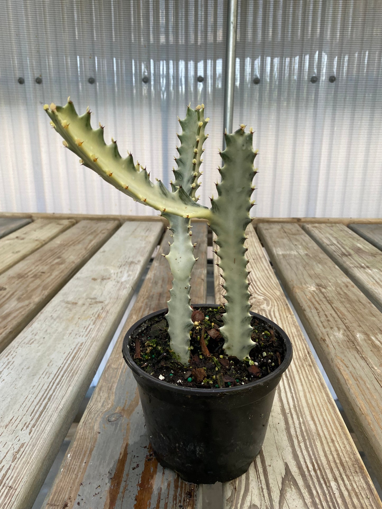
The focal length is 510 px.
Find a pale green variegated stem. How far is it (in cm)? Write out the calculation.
Location: (184, 233)
Edge pixels: (178, 358), (192, 109)
Size in the image = √((192 - 178)² + (358 - 109)²) = 249 px
Real size ≈ 25.6 cm
Depth = focal length × real size / size in the image = 510 × 25.6 / 249 = 52.4 cm
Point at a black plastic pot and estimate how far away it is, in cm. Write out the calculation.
Location: (206, 419)
Edge pixels: (145, 418), (267, 421)
Size in the image = √((267 - 145)² + (421 - 418)²) = 122 px
Real size ≈ 11.5 cm
Depth = focal length × real size / size in the image = 510 × 11.5 / 122 = 48.1 cm
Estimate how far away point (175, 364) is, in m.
0.518
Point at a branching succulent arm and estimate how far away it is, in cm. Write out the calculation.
Location: (182, 212)
Edge pixels: (68, 100), (251, 346)
Size in the image = √((251 - 68)² + (346 - 100)²) = 307 px
Real size ≈ 29.4 cm
Depth = focal length × real size / size in the image = 510 × 29.4 / 307 = 48.8 cm
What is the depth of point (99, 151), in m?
0.417
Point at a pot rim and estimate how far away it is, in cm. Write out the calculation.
Location: (206, 391)
Edge pixels: (124, 357), (290, 362)
Size in the image = √((290 - 124)² + (362 - 357)²) = 166 px
Real size ≈ 15.4 cm
Depth = focal length × real size / size in the image = 510 × 15.4 / 166 = 47.3 cm
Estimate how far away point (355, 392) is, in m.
0.575
